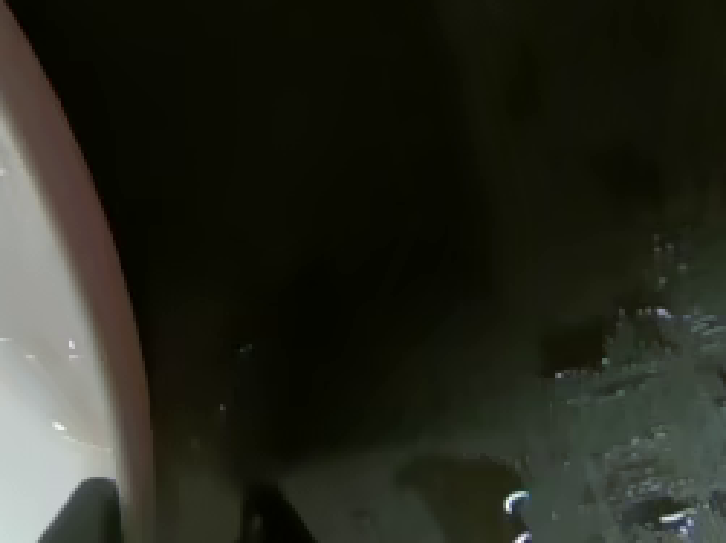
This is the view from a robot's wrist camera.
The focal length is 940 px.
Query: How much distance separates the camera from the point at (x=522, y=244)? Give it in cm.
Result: 8.8cm.
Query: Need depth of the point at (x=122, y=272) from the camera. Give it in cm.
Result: 9.9cm.
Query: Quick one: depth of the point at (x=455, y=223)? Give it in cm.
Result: 8.8cm.
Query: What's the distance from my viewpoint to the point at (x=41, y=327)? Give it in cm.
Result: 10.1cm.
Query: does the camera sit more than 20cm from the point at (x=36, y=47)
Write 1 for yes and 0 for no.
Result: 0
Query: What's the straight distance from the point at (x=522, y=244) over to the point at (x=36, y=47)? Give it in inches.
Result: 2.0in.
